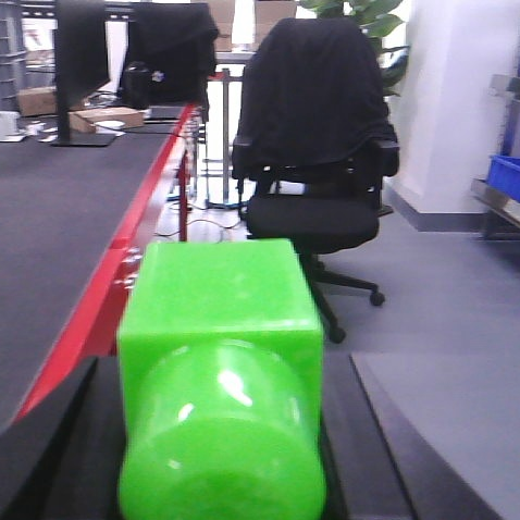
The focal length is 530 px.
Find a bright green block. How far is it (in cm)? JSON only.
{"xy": [220, 337], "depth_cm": 8.7}
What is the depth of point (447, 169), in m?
2.852
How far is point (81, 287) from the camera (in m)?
0.754
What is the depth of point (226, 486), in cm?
7.6
